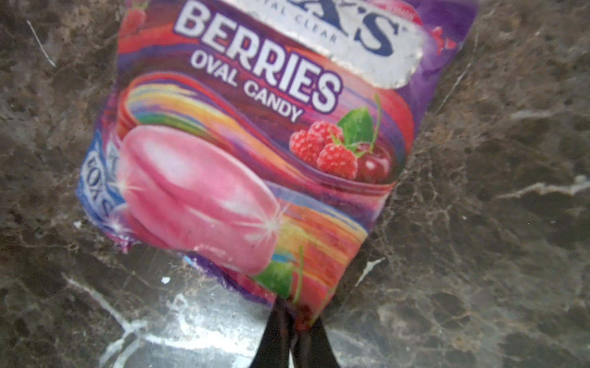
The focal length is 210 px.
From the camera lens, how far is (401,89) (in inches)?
3.09

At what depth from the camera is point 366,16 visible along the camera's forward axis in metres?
0.08

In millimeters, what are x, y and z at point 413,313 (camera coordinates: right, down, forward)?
(57, 59, 98)

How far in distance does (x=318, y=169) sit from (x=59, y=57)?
0.15 metres

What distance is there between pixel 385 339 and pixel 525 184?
9.4 centimetres

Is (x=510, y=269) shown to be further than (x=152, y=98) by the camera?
Yes

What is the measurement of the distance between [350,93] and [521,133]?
88 mm

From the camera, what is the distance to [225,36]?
75 mm

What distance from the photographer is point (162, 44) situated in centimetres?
7.5

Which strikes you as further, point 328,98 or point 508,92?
point 508,92

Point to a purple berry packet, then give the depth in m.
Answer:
[255,143], 0.074 m

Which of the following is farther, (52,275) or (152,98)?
(52,275)

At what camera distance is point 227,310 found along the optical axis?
0.10 metres

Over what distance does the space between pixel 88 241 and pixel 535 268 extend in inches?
8.70

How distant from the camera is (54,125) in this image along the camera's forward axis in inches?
4.29

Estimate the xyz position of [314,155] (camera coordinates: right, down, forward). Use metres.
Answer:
(0.007, -0.009, 0.074)

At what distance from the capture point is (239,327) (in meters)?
0.10

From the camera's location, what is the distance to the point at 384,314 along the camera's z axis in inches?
3.90
